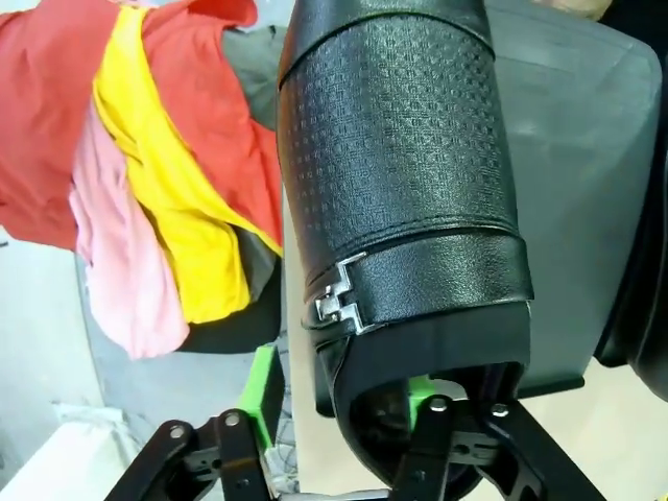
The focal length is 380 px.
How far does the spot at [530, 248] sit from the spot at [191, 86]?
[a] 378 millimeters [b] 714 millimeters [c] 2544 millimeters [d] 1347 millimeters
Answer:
a
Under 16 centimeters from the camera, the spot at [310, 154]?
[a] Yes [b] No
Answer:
a
